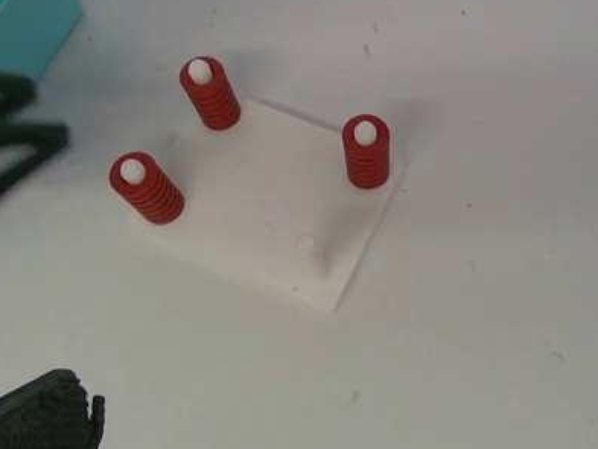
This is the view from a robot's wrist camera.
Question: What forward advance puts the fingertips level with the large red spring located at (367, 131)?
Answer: 284 millimeters.

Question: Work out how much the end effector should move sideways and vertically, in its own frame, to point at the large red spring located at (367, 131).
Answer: 1 millimeter right / 54 millimeters down.

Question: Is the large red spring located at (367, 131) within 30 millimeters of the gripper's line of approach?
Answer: Nope.

